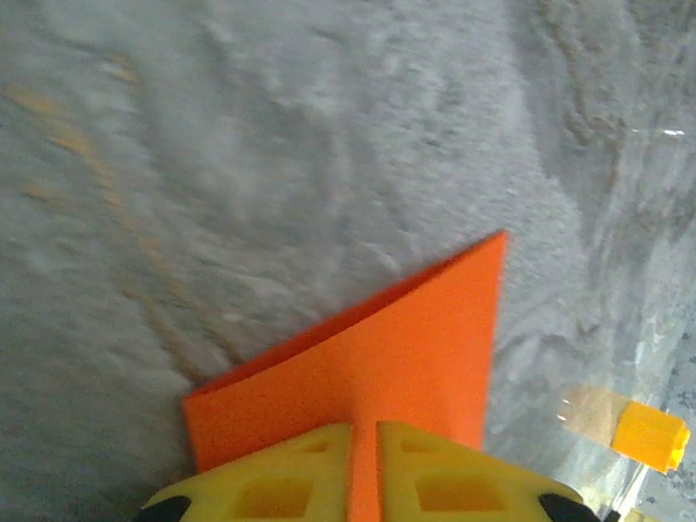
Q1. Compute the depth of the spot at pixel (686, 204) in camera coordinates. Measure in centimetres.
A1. 32.7 centimetres

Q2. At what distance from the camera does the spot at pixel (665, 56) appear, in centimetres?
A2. 20.1 centimetres

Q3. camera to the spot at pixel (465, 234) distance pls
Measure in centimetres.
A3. 11.9 centimetres

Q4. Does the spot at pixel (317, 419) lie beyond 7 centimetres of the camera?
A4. yes

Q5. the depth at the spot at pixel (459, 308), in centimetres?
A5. 12.3 centimetres

